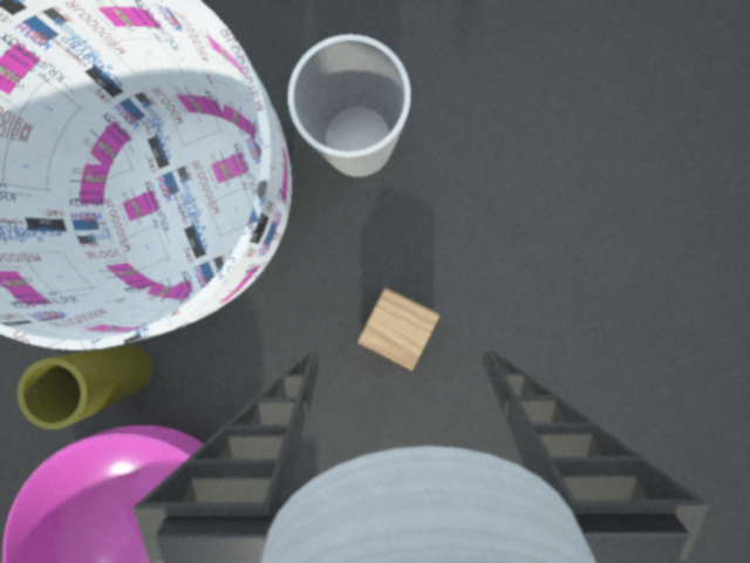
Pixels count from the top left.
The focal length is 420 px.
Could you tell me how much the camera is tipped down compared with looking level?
88°.
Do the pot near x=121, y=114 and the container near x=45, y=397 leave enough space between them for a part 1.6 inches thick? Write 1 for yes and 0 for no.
0
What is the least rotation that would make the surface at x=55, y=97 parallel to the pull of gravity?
11°.
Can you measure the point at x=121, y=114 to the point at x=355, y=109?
5.8 inches.
